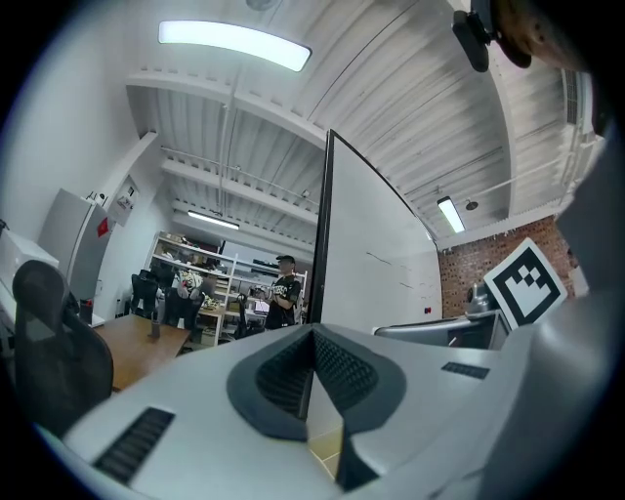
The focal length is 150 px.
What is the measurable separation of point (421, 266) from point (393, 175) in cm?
195.1

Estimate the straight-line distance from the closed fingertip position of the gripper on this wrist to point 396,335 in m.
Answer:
0.100

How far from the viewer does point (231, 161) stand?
6.641 ft

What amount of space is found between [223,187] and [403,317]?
3010 mm

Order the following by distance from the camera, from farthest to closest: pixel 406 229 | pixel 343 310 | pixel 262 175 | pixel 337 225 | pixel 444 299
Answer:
pixel 444 299, pixel 262 175, pixel 406 229, pixel 337 225, pixel 343 310

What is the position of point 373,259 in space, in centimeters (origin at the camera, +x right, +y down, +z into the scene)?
(15.6, 2.9, 36.0)

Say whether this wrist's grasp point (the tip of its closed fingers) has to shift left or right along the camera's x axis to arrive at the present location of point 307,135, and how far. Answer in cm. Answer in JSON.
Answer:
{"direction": "left", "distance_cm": 6.8}

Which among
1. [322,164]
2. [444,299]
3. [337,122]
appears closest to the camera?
[337,122]

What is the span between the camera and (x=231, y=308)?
3.369 meters

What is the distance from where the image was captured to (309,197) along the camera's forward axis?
2.799 metres

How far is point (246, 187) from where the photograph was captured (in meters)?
2.559

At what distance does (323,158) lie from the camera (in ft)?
6.258

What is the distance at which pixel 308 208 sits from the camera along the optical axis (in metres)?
3.140

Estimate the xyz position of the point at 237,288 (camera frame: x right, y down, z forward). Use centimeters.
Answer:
(-218.4, 118.9, 395.0)

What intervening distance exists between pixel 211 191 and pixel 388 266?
3.702 m

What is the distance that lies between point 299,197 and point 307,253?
270.6 cm

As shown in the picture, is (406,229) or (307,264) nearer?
(406,229)

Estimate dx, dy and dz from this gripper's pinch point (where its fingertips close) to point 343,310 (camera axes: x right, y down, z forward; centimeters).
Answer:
(4.9, 6.3, 14.9)

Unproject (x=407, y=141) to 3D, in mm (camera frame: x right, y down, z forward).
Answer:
(1184, -1335, 1406)

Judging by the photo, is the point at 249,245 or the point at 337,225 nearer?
the point at 337,225

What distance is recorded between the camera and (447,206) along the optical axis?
171.3 cm

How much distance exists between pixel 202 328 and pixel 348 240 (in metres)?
4.042

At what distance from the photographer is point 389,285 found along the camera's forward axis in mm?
383

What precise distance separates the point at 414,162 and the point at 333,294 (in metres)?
2.383

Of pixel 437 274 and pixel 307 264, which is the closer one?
pixel 437 274

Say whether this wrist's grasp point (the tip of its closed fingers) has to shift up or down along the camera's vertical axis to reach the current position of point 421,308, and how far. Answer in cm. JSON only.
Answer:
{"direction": "down", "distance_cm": 21.1}

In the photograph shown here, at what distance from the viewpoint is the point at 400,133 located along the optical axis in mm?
1339
